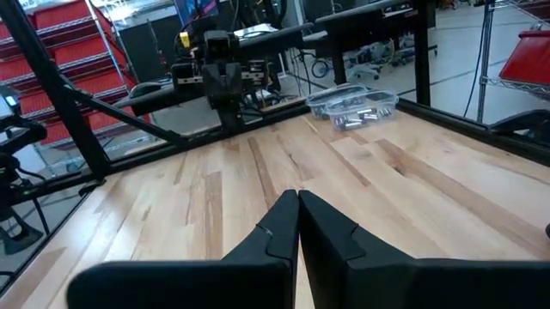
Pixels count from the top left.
**Question:** Tell me the distance from the viewpoint to the point at (88, 29). Use cm.
**Answer:** About 313.0cm

**Question:** How long would a straight line from the point at (290, 160) to the point at (143, 186) be, in cm?
**Answer:** About 32.5cm

**Question:** The point at (125, 86) nearer to the lens than the point at (515, 221)? Return a boolean.
**Answer:** False

**Question:** Which one is deeper in the image, the point at (143, 186) or the point at (150, 123)?
**Answer:** The point at (150, 123)

**Question:** Say the depth of the point at (433, 171). Use cm.
**Answer:** About 38.2cm

**Question:** Please compute the straight-line distance between the point at (433, 171) and the point at (88, 29). Use cm.
**Answer:** About 386.2cm

